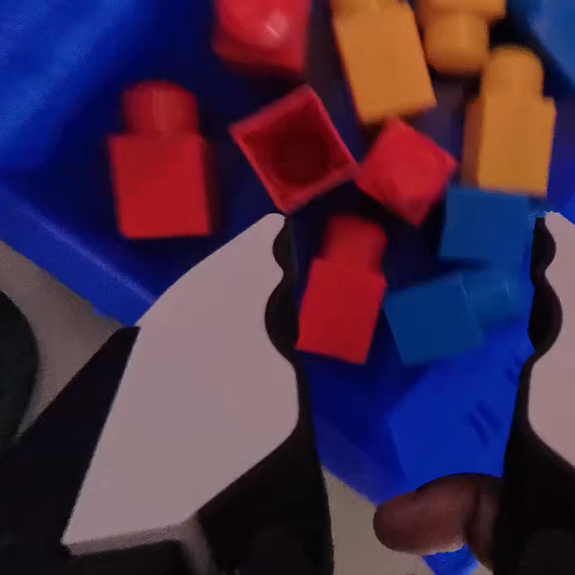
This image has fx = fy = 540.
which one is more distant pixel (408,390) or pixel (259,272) pixel (408,390)
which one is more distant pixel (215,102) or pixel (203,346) pixel (215,102)
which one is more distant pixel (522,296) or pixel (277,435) pixel (522,296)
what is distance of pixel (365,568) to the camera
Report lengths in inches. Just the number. 11.2
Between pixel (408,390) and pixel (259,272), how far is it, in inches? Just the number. 6.9
